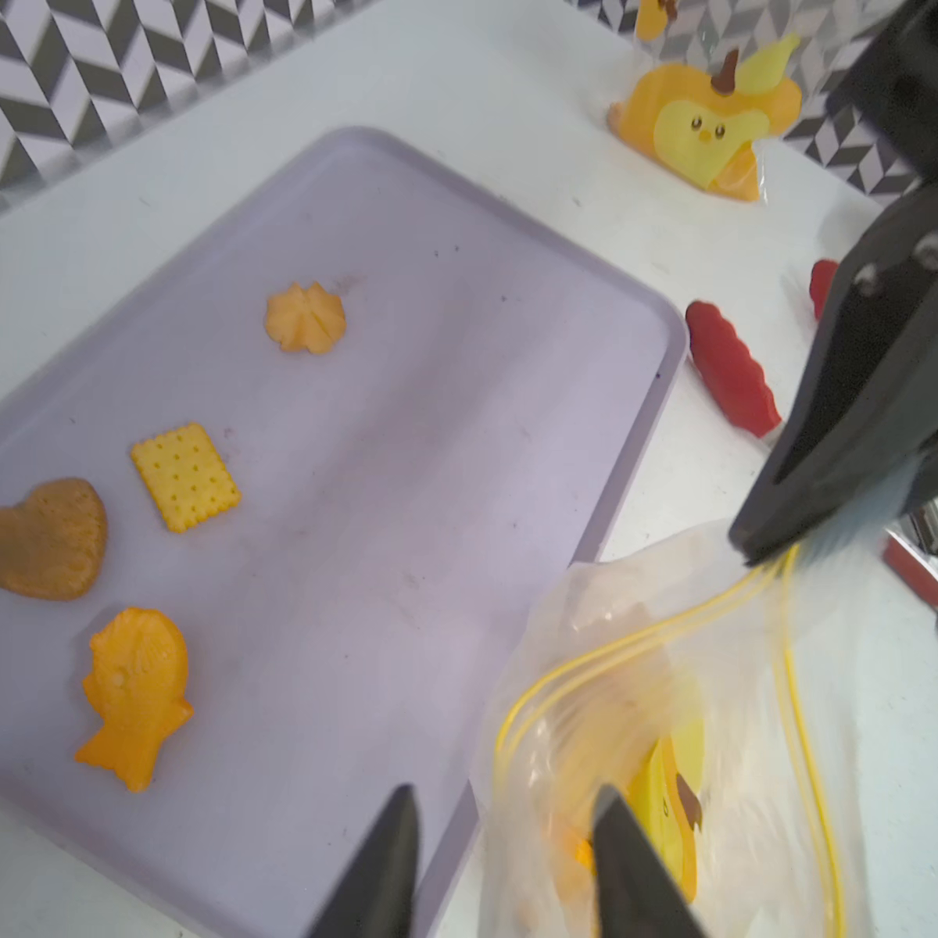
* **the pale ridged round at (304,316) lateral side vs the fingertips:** Left
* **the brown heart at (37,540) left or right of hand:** Left
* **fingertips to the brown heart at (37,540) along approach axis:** 13.9 centimeters
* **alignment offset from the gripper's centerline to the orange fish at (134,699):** Left: 13.9 centimeters, down: 8.1 centimeters
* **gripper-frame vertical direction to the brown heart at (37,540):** Down
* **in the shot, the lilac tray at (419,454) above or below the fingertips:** Above
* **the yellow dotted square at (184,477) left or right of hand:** Left
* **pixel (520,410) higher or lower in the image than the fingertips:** Higher
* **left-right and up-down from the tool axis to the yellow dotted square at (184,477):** Left: 14.1 centimeters, down: 2.4 centimeters
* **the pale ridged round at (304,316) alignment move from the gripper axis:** Left: 9.6 centimeters, up: 3.5 centimeters
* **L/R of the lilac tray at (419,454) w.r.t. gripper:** Left
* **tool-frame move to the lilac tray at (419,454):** Left: 2.7 centimeters, down: 2.8 centimeters, forward: 21.0 centimeters
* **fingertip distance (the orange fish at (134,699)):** 18.7 centimeters
